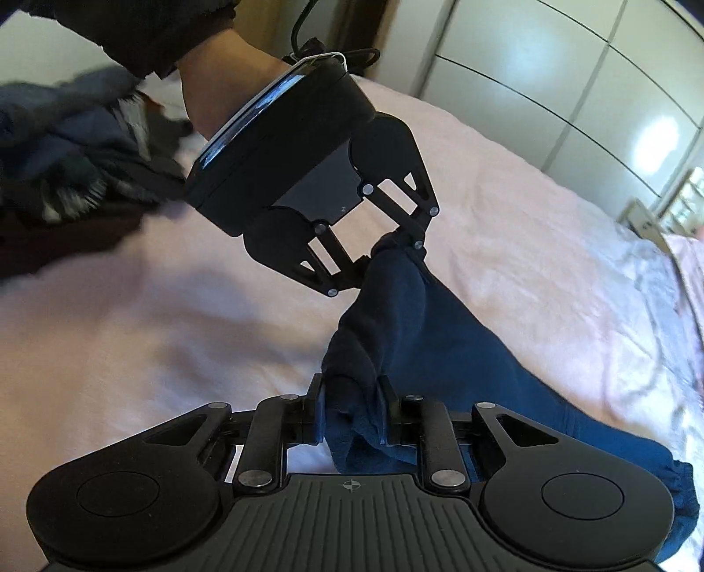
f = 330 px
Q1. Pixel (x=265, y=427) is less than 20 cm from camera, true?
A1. yes

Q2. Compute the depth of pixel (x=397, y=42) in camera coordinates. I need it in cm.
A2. The depth is 131.8 cm.

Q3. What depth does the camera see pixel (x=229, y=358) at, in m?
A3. 0.275 m.

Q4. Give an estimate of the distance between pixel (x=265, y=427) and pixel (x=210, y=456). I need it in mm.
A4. That's roughly 17 mm.

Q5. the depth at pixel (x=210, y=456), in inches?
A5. About 2.7 in from the camera.

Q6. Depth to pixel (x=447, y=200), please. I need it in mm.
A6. Depth: 531 mm.

